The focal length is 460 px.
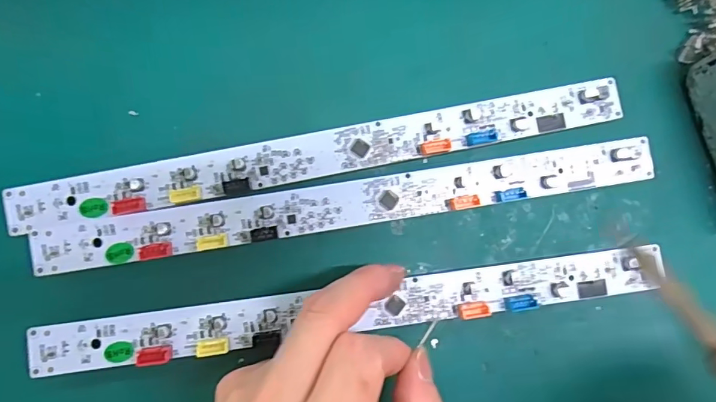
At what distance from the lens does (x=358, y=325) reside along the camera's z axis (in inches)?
8.25

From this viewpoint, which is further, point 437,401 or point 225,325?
point 225,325

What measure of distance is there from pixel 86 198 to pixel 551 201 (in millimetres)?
222

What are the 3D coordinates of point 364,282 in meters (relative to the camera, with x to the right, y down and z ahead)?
(0.003, 0.033, 0.189)

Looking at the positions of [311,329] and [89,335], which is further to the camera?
[89,335]

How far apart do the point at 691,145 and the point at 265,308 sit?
0.236m

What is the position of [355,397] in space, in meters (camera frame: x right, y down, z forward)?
(-0.001, 0.066, 0.155)

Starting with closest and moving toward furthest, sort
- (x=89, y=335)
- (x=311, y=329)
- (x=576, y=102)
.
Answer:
(x=311, y=329)
(x=89, y=335)
(x=576, y=102)

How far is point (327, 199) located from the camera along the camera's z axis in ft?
0.706

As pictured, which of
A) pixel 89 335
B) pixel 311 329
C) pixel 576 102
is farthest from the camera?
pixel 576 102

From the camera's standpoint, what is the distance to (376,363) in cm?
16.4

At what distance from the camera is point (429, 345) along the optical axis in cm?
22.3

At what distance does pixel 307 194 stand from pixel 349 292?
5.5cm

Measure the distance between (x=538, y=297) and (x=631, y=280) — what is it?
0.157 feet

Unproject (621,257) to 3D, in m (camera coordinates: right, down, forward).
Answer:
(0.128, 0.027, 0.224)

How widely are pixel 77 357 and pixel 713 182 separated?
0.321m

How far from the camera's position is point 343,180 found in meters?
0.221

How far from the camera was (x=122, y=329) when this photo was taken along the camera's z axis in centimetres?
20.2

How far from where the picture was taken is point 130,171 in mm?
209

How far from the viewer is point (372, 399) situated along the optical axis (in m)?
0.158

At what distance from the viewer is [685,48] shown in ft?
0.801

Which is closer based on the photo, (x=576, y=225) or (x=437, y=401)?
(x=437, y=401)

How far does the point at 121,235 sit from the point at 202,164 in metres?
0.047
